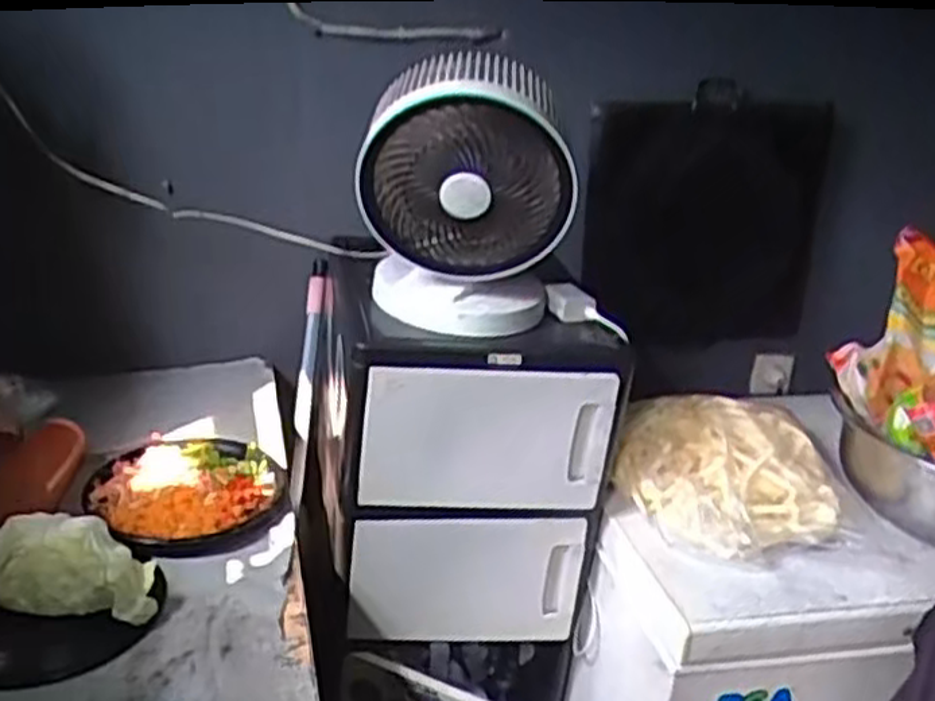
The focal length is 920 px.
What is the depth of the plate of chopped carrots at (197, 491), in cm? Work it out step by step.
Opposite edges: (82, 504), (287, 492)
Physical size ≈ 24.3 cm
Apparent size = √((287 − 82)² + (504 − 492)²) = 205 px
Depth = focal length × physical size / apparent size = 920 × 24.3 / 205 = 109.1 cm
